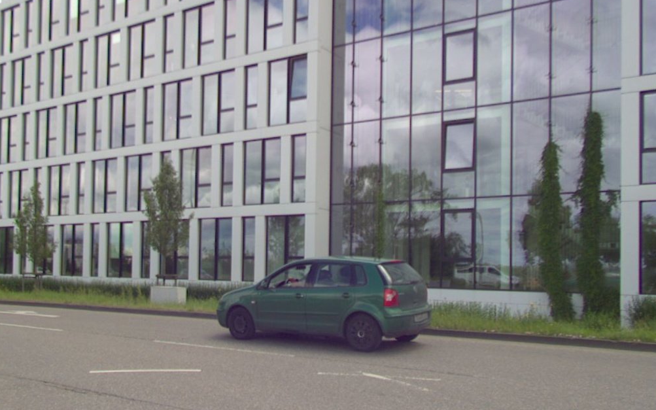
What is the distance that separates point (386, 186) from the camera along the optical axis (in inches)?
1138

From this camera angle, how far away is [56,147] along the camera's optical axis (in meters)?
37.6

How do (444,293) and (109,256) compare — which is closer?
(444,293)

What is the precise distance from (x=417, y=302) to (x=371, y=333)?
2.99 ft

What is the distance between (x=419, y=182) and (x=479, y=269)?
704cm

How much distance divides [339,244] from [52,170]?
765 inches

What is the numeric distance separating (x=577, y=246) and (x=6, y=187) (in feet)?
108

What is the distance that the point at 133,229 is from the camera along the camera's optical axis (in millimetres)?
33815

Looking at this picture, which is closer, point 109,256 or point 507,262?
point 507,262

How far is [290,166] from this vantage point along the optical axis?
96.6ft

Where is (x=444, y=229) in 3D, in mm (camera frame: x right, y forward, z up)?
(4603, 27076, -963)

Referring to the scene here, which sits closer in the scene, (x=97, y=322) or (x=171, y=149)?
(x=97, y=322)

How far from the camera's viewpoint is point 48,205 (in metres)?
38.0

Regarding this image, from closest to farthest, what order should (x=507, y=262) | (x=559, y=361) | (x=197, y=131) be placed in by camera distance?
1. (x=559, y=361)
2. (x=507, y=262)
3. (x=197, y=131)

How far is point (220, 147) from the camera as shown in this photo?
3153 cm

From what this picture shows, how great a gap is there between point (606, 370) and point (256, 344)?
517 cm

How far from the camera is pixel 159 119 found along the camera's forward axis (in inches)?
1325

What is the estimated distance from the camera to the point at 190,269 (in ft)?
104

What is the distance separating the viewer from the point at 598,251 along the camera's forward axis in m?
24.2

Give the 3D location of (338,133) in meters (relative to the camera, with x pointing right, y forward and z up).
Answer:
(0.40, 30.32, 3.17)

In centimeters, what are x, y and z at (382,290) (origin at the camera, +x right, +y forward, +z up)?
(80, 997, -125)

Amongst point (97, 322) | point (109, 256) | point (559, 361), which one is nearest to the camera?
point (559, 361)

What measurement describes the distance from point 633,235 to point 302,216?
1271 centimetres
